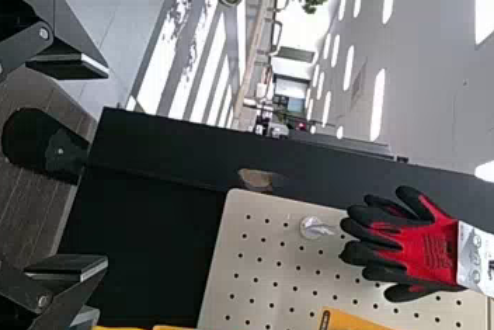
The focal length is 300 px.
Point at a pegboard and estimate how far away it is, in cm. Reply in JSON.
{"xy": [279, 275], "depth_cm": 44.1}
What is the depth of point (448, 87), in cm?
250.7
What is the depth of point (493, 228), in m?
0.47
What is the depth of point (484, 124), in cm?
205.5
